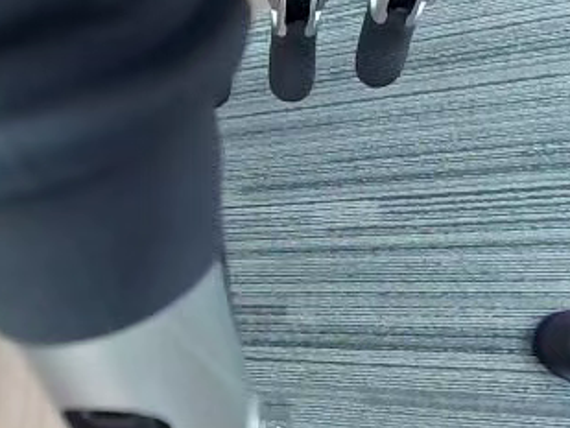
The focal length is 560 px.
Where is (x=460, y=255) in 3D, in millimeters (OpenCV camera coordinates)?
(174, 42, 588)

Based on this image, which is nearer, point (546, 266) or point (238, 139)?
point (546, 266)

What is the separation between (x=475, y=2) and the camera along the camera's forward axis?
634 millimetres

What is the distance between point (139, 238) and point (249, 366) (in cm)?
58.7

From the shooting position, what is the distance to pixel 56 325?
0.069 meters

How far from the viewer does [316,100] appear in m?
0.665

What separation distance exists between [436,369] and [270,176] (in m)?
0.275

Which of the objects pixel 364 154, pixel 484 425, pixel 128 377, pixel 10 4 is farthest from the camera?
pixel 364 154

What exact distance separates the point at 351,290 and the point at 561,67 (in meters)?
0.307

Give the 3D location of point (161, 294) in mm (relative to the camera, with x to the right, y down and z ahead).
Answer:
(-15, 10, 67)

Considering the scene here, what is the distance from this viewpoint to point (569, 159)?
578mm

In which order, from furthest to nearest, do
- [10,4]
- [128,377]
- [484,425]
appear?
[484,425] > [128,377] > [10,4]

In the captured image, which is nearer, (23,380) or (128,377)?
(128,377)

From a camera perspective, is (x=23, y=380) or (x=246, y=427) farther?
(x=23, y=380)

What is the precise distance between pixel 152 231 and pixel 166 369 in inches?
0.82

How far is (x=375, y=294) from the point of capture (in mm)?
603

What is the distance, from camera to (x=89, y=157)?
0.180 feet

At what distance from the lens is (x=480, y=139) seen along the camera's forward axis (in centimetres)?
60.5

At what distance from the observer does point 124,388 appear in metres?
0.075

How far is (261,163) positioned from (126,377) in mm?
602

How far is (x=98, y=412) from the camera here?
0.078m

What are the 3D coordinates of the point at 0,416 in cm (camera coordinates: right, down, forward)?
(-33.2, 23.6, 62.1)

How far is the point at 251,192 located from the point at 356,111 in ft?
0.498
